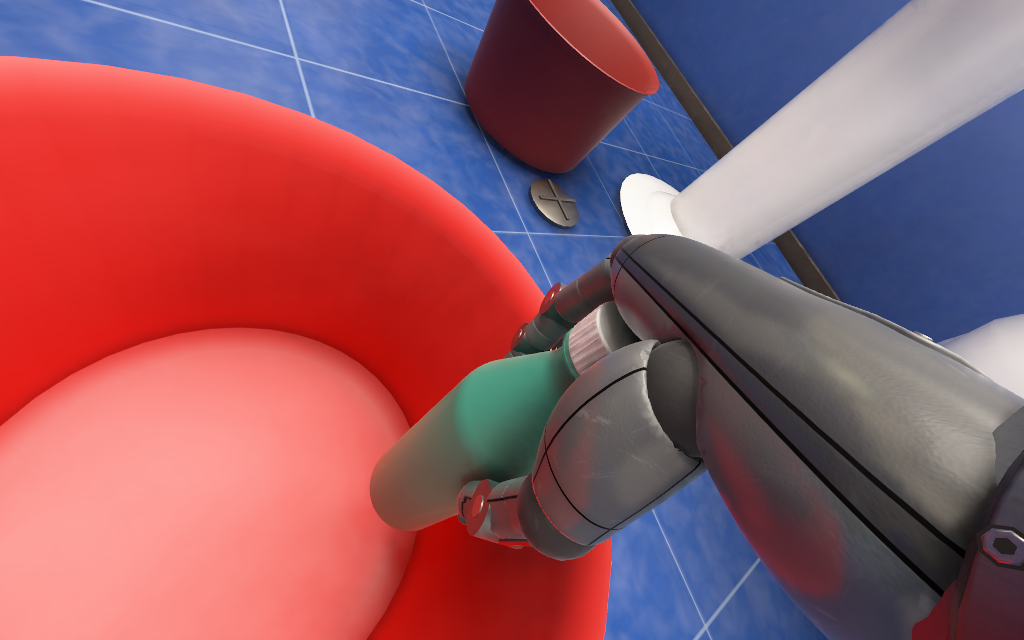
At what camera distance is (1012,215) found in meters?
1.07

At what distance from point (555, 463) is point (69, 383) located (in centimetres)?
40.3

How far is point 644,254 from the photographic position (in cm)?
11.8

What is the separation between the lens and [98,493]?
287 millimetres

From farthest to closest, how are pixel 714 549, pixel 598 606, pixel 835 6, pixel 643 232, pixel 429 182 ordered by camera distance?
pixel 835 6, pixel 643 232, pixel 714 549, pixel 429 182, pixel 598 606

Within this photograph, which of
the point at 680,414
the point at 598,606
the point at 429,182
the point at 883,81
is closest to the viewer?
the point at 680,414

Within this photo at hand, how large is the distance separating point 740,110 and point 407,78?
4.685 ft

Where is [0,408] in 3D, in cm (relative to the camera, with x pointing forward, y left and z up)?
(26.2, 34.4, -6.0)

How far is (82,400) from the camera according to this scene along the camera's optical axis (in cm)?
30.4

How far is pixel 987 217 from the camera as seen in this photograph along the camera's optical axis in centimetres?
110.2

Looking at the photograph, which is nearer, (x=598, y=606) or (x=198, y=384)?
(x=598, y=606)

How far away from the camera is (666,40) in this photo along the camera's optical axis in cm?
175.2

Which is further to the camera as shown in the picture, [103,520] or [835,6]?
[835,6]

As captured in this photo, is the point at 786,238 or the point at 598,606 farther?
the point at 786,238

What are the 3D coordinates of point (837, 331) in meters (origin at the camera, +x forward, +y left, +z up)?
(0.065, -0.054, -0.002)

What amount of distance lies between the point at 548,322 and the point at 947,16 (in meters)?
0.86

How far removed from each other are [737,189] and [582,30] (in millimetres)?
481

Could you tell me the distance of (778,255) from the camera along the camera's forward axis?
1.44 m

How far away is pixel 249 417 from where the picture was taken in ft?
1.17

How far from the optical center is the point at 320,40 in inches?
25.79

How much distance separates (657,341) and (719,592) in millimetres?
656

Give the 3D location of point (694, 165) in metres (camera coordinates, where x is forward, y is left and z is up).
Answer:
(1.405, -0.657, 0.557)

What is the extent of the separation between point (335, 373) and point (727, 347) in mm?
412
